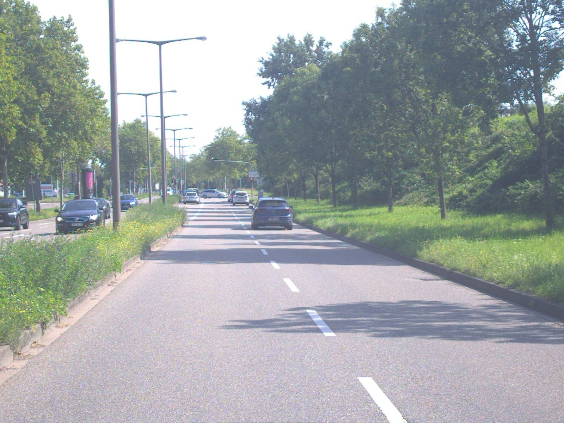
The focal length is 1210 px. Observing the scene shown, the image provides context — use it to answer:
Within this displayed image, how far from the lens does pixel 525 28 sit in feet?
99.2

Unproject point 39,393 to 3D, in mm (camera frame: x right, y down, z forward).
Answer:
(-1887, 1410, 9389)

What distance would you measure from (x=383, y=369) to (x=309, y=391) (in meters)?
1.39

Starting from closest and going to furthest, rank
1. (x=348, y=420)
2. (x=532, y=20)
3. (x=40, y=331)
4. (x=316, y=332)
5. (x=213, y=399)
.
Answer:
1. (x=348, y=420)
2. (x=213, y=399)
3. (x=40, y=331)
4. (x=316, y=332)
5. (x=532, y=20)

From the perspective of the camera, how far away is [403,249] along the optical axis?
30435 mm

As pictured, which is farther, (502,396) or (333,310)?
(333,310)

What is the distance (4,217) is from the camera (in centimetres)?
6117

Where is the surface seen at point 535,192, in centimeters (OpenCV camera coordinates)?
(892, -65, 4261)

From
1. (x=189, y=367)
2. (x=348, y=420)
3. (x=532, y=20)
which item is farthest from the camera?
(x=532, y=20)

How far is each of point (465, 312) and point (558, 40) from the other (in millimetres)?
17905

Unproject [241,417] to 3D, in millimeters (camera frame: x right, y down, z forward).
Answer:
(-275, 1415, 8338)

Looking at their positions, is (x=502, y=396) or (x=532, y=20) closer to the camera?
(x=502, y=396)

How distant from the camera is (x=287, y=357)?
11.5 m

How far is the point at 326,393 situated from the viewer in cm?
943

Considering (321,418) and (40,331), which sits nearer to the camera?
(321,418)

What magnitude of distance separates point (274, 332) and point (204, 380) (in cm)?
367

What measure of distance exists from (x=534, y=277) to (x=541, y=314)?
2231 mm

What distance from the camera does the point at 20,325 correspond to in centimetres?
1086

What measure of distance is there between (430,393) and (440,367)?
1.53 metres

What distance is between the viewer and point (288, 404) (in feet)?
29.6

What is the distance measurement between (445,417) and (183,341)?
490 cm

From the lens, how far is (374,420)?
841cm

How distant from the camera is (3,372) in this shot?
996cm
